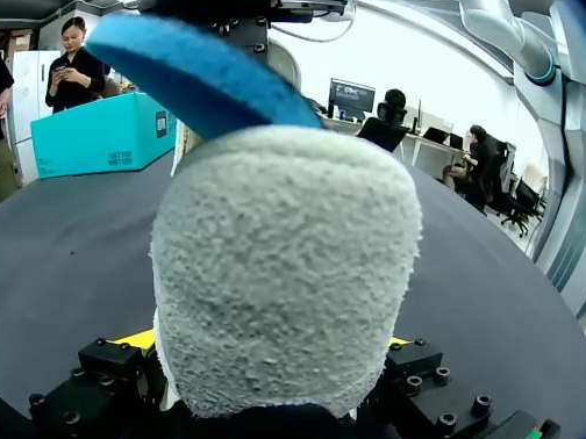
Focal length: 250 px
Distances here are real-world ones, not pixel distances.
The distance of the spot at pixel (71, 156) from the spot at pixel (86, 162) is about 45 mm.
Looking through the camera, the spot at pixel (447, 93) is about 2808 mm away.
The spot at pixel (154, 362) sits 66 mm from the camera.
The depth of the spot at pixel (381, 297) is 49 mm.
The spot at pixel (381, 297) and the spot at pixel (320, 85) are 3265 mm apart.
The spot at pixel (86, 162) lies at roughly 332 mm from the camera.
